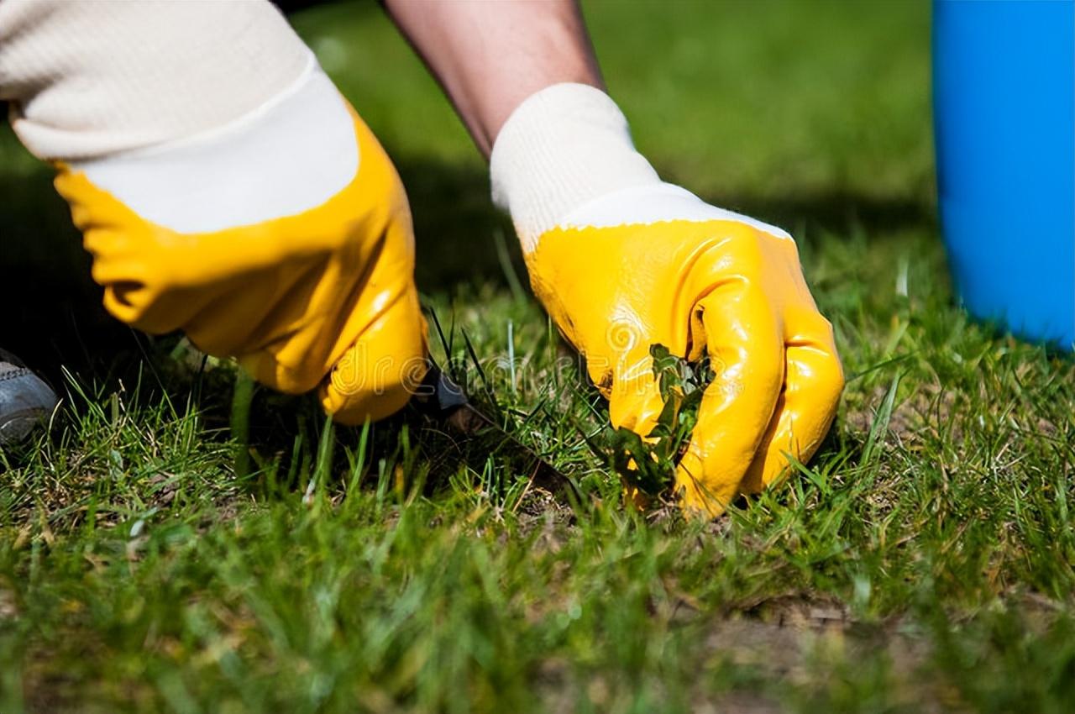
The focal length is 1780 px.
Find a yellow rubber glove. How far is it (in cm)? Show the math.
Position in the image: (667, 295)
Edge pixels: (518, 111), (802, 459)
Apparent size = √((802 − 518)² + (459 − 111)²) = 449 px
Real size ≈ 18.5 cm
Distance from the camera = focal length × real size / apparent size = 1780 × 18.5 / 449 = 73.3 cm
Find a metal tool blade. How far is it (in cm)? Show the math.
Position in the image: (484, 431)
Edge pixels: (422, 384), (579, 496)
Apparent size = √((579 − 422)² + (496 − 384)²) = 193 px
Real size ≈ 8.0 cm
Distance from the camera = focal length × real size / apparent size = 1780 × 8.0 / 193 = 73.8 cm
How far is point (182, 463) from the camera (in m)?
0.736
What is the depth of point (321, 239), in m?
0.640
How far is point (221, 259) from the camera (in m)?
0.629
